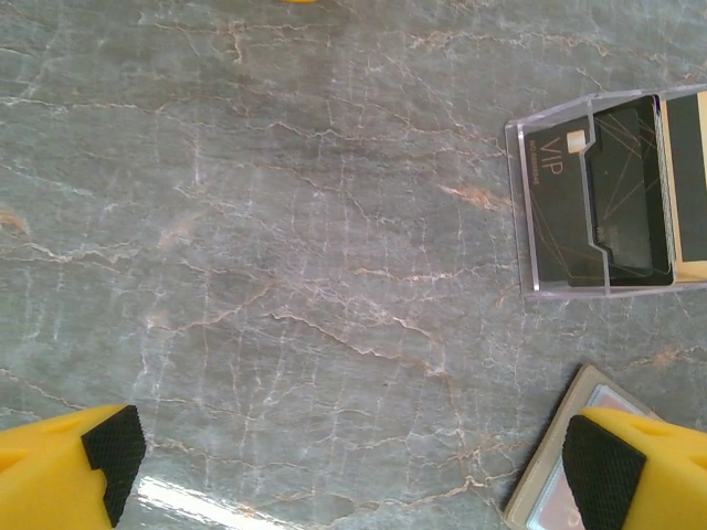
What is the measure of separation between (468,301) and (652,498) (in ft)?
0.59

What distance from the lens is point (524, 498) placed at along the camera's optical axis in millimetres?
249

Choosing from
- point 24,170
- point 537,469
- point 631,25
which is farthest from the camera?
point 631,25

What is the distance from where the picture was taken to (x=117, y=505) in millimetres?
86

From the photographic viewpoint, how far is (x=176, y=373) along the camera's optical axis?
212 millimetres

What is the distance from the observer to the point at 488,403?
250mm

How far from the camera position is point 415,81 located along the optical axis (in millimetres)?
243

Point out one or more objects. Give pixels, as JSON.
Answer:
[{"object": "small clear upright plastic rack", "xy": [602, 199]}]

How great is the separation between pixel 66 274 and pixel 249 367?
3.78 inches

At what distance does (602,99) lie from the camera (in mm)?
222

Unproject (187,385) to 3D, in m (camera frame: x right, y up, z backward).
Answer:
(-0.079, -0.059, -0.213)

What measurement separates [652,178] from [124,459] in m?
0.25

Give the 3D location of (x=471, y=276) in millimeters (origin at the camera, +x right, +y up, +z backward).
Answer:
(70, -6, -249)

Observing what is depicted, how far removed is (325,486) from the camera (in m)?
0.23

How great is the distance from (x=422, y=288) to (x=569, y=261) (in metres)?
0.08

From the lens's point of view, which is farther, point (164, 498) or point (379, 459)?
point (379, 459)

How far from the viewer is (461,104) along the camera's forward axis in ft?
0.82

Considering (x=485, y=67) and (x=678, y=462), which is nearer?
(x=678, y=462)
